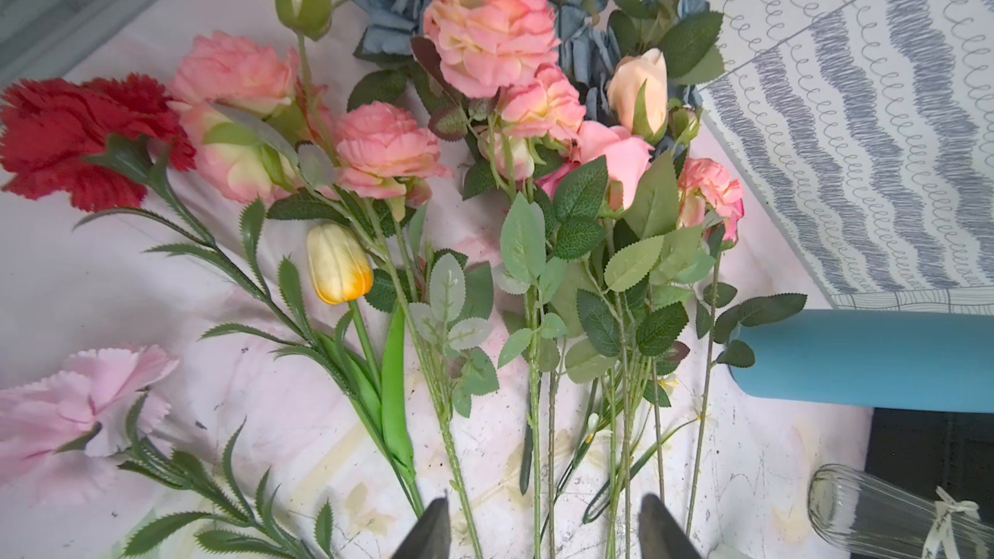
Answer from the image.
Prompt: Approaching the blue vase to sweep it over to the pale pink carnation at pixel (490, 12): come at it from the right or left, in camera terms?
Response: Right

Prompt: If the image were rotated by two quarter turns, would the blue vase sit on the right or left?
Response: Left

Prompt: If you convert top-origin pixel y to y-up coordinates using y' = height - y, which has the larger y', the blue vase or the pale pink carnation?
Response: The pale pink carnation

